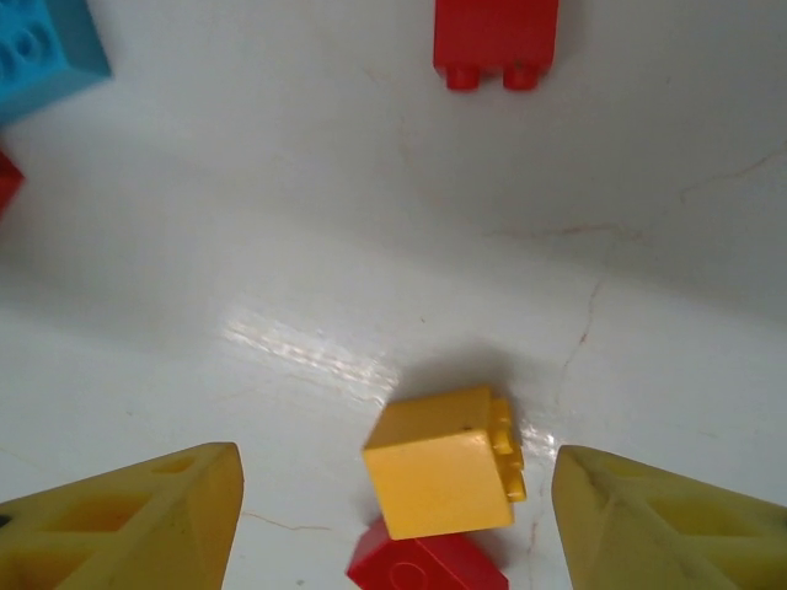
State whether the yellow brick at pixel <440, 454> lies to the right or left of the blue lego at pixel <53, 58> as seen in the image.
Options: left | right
right
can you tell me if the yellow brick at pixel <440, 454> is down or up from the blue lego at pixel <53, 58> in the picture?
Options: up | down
down
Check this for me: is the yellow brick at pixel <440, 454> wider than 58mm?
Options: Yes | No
No
